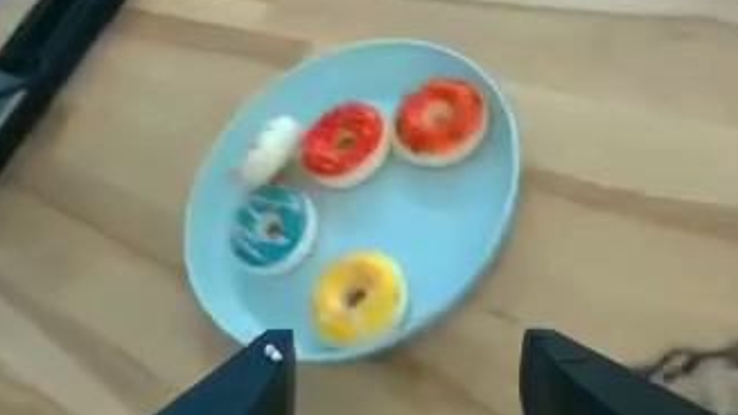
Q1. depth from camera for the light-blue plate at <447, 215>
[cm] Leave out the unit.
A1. 36

